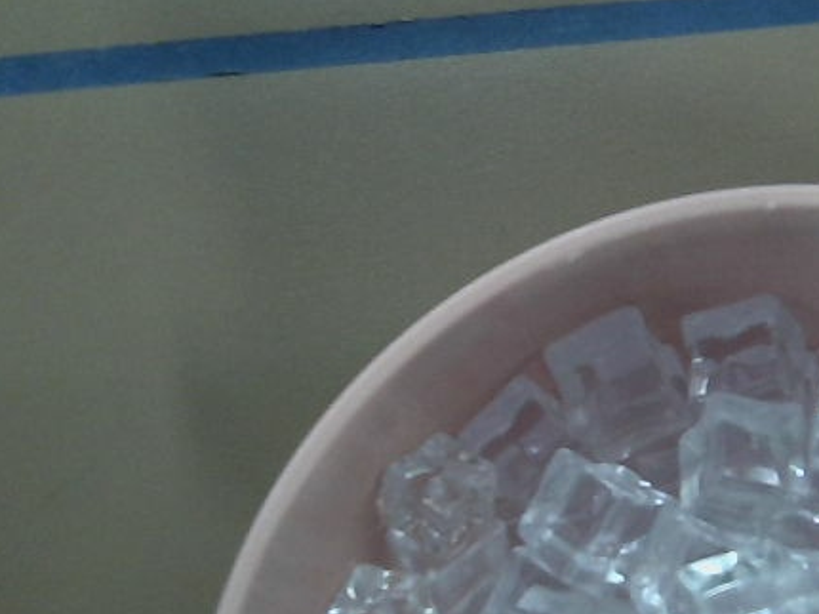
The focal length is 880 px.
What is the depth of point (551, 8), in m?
0.232
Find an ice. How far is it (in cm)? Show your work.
Location: (619, 382)
Endpoints: (566, 412), (676, 357)
Span in pixels = sqrt((676 - 566)^2 + (412 - 357)^2) = 123 px
Actual span ≈ 2.7 cm
Depth = focal length * actual span / span in pixels = 880 * 2.7 / 123 = 19.3 cm
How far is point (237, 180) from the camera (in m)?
0.233
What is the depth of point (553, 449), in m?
0.191
